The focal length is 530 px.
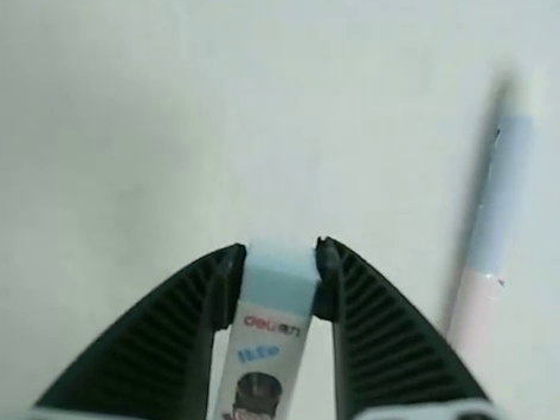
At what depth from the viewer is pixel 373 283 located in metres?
0.121

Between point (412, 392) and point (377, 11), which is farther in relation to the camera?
point (377, 11)

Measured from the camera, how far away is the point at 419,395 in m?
0.091

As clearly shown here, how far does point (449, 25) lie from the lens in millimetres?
191

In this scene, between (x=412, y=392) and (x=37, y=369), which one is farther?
(x=37, y=369)

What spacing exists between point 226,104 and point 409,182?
0.075 metres

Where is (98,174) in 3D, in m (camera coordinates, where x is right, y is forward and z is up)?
(-0.068, 0.204, 0.013)

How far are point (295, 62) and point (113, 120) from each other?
2.80 inches

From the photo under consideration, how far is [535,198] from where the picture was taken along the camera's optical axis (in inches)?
7.81

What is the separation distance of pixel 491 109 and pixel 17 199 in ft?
0.595

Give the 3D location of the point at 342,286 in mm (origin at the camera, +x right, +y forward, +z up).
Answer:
(14, 120, -17)

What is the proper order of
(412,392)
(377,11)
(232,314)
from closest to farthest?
(412,392) → (232,314) → (377,11)

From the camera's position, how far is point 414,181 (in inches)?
7.88

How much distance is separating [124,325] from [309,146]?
0.367ft

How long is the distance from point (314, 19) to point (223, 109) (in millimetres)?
47

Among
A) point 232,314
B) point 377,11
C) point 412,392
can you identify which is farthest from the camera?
point 377,11

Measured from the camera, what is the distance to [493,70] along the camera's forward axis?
193 millimetres

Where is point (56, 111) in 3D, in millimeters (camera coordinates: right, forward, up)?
(-83, 201, 37)

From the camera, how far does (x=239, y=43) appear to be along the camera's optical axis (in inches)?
7.66

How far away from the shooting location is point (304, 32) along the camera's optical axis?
0.193m

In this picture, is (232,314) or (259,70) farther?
(259,70)

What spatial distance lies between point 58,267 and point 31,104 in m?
0.062

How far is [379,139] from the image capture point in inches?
7.80
